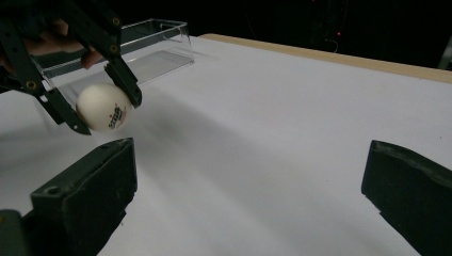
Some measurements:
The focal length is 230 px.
From the image, the width of the white ball at column 103, row 107 is estimated at 3.9 centimetres.
